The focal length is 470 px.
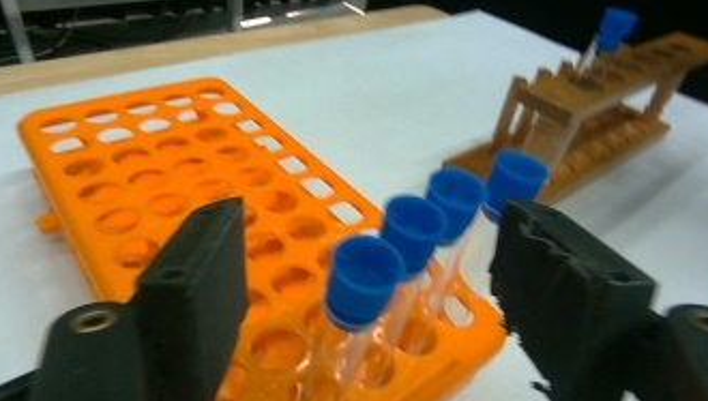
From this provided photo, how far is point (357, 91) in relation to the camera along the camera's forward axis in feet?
1.424

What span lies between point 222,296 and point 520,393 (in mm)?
181

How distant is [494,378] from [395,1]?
1520mm

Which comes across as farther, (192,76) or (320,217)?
(192,76)

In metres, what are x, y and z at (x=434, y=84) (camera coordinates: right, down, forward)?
(0.078, -0.114, 0.469)

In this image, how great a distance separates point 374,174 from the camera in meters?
0.334

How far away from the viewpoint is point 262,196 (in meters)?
0.221

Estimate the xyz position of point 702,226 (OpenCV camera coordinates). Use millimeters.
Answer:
(249, 19, 346)

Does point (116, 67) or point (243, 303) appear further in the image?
point (116, 67)

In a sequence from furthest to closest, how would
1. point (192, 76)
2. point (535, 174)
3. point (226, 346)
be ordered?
point (192, 76) → point (535, 174) → point (226, 346)

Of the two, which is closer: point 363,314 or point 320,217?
point 363,314

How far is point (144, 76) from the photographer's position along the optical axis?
1.301ft

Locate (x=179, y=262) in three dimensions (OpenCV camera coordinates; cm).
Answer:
(-2.9, 1.0, 7.5)

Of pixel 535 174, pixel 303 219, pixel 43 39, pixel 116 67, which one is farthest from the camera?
pixel 43 39

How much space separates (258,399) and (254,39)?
48.6 centimetres

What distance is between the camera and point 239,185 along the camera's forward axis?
8.87 inches

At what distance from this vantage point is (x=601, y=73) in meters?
0.293

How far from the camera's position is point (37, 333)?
199 mm

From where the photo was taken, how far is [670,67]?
1.130 ft

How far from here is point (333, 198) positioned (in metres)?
0.229

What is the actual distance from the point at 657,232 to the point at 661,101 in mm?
153

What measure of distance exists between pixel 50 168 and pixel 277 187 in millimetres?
108

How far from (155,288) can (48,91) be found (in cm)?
37.0
